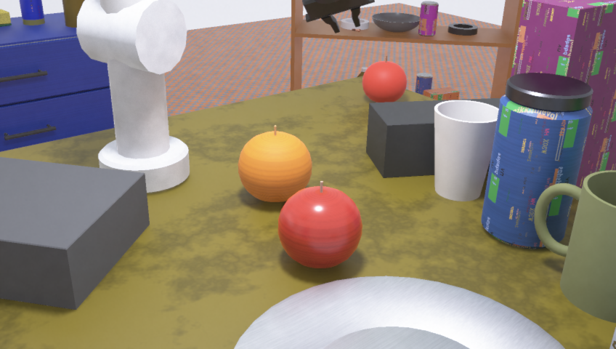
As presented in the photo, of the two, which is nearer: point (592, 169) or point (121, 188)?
point (121, 188)

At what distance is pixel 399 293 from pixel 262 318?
116mm

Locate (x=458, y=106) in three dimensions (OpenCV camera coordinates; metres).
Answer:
(0.167, -0.076, 0.707)

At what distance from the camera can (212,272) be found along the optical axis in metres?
0.559

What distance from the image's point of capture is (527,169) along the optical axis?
0.570 metres

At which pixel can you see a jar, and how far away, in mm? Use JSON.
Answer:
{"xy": [535, 155], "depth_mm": 562}

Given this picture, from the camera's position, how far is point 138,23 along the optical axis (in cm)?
60.9

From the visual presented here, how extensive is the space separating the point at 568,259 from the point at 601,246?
4.5cm

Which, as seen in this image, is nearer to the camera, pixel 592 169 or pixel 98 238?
pixel 98 238

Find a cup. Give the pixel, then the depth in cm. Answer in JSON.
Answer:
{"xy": [463, 147], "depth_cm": 66.0}

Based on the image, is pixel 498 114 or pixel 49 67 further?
pixel 49 67

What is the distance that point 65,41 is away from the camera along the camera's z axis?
1.706m

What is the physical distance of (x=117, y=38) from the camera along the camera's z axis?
62.2 centimetres

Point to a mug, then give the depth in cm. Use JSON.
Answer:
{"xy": [587, 243], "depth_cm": 50.5}

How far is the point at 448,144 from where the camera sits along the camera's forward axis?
0.667m

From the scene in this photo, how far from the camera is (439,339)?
478 millimetres

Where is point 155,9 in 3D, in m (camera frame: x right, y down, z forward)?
(-0.150, -0.162, 0.624)

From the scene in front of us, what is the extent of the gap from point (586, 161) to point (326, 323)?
392 mm

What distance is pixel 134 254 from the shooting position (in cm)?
58.2

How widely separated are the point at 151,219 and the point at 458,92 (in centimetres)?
210.1
